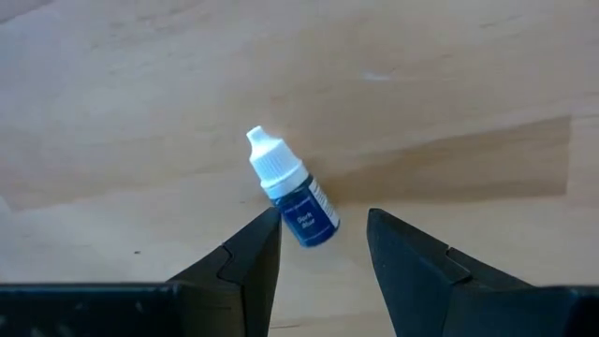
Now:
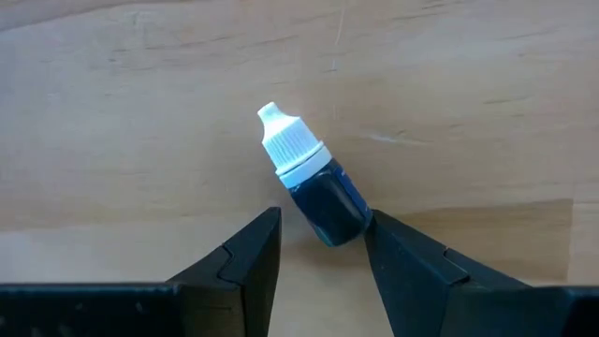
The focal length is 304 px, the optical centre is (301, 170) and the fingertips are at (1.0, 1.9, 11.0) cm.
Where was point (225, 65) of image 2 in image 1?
[218, 25]
